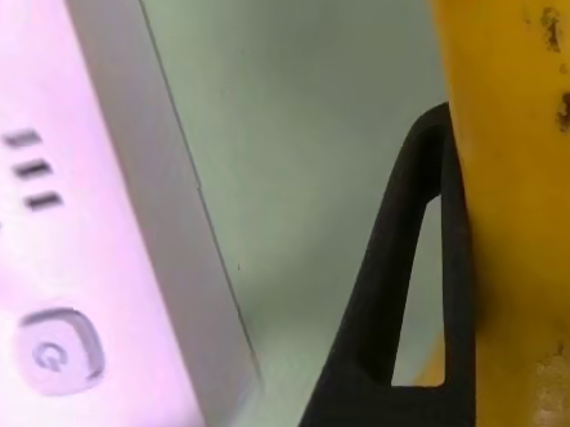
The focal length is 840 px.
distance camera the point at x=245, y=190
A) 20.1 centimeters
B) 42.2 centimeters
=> A
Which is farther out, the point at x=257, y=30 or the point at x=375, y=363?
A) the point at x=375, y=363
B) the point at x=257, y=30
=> B
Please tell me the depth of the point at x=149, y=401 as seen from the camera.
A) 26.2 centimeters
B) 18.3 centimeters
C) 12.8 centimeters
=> B
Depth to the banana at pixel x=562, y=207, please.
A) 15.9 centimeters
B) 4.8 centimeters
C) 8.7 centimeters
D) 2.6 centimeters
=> C
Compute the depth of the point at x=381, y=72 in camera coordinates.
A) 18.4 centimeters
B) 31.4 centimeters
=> A
